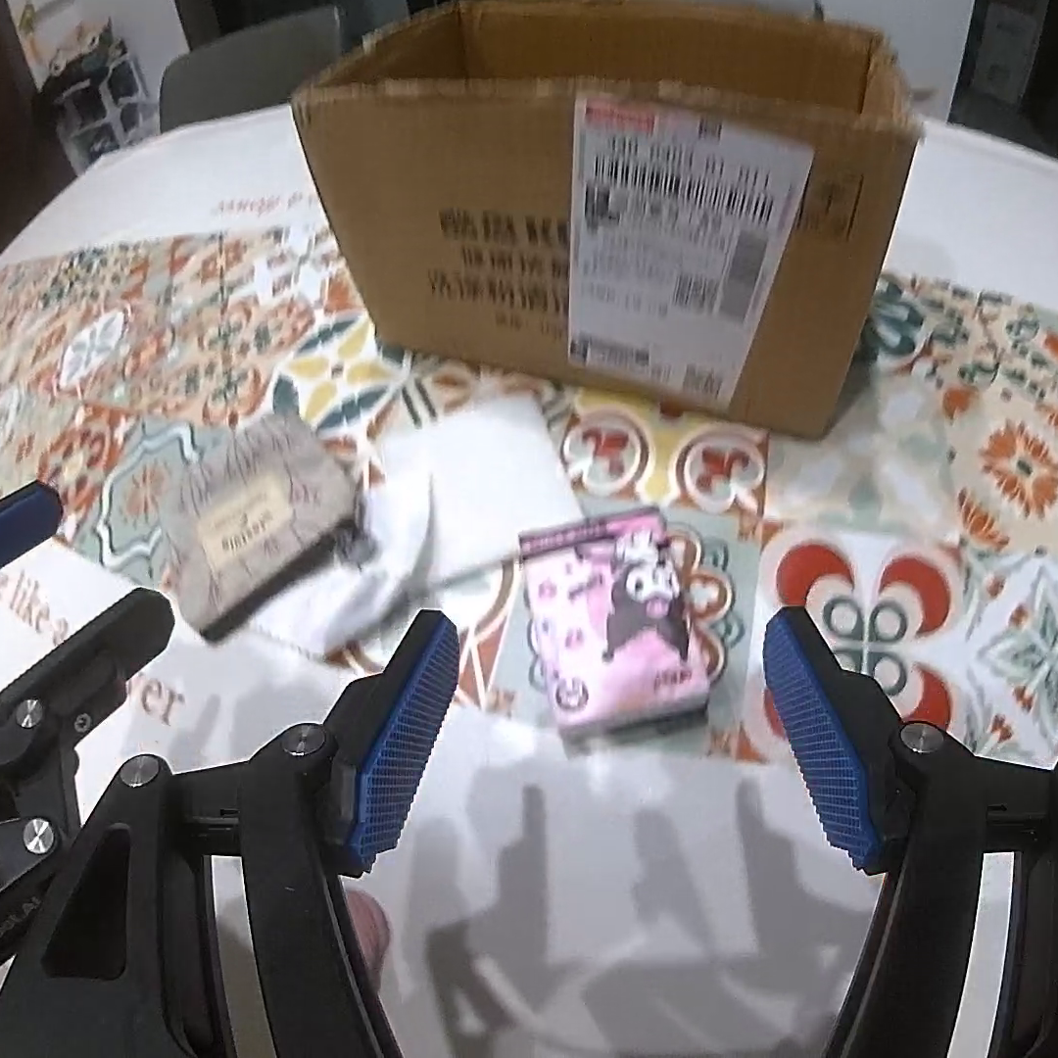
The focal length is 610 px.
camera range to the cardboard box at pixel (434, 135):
18.1 centimeters
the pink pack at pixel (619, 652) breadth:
5.0 centimeters
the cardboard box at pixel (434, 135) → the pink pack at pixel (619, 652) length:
18.4 centimeters
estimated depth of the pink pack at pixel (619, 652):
18.3 centimeters
